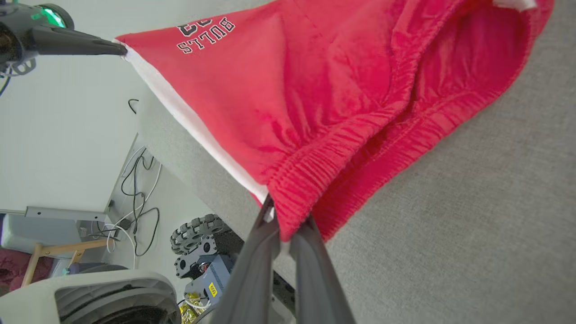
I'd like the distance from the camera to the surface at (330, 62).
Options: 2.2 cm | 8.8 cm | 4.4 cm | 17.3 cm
17.3 cm
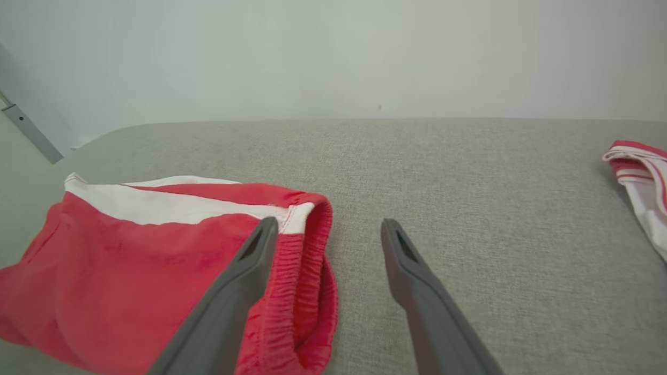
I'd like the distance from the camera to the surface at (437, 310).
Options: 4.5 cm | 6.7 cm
6.7 cm
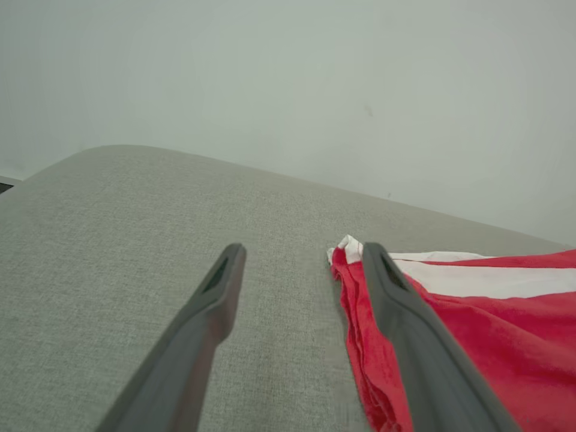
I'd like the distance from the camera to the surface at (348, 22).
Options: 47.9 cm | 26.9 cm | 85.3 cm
47.9 cm
